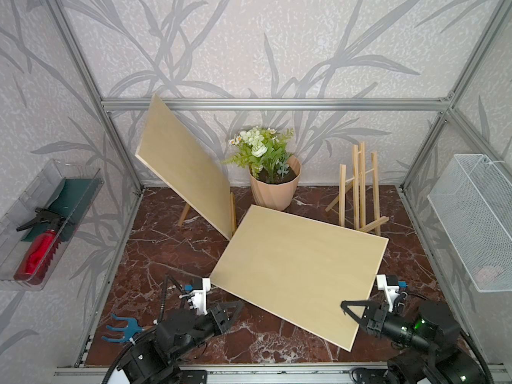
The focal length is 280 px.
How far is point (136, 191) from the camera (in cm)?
125.3
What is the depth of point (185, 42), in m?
0.834
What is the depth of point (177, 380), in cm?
65.8
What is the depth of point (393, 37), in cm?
82.6
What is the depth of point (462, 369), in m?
0.515
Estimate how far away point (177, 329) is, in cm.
55.6
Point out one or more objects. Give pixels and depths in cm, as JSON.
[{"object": "green artificial plant", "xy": [266, 151], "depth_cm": 93.2}, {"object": "green dustpan", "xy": [69, 206], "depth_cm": 72.6}, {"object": "pink item in basket", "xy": [484, 274], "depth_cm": 72.7}, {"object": "white wire mesh basket", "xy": [510, 247], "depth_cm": 61.6}]
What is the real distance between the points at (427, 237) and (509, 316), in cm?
39.0
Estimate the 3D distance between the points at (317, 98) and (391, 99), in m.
0.254
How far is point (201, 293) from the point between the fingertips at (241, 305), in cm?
11.7
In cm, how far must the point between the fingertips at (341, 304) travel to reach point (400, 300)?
13.1
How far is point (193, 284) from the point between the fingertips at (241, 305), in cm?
14.3
